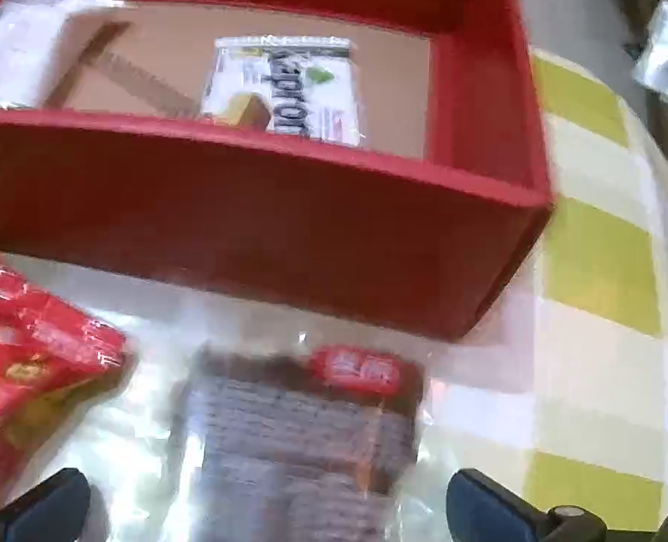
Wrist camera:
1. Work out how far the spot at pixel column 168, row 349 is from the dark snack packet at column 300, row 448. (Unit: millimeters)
51 mm.
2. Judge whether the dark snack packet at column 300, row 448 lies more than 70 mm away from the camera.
Yes.
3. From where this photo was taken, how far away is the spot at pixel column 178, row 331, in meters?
0.164 m.
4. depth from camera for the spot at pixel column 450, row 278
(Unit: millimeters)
142 mm.
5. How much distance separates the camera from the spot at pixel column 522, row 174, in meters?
0.127 m.
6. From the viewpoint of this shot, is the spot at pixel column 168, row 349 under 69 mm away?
No.
